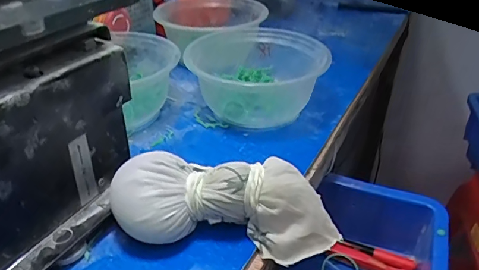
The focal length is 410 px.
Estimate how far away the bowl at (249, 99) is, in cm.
41.5
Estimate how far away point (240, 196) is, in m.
0.246
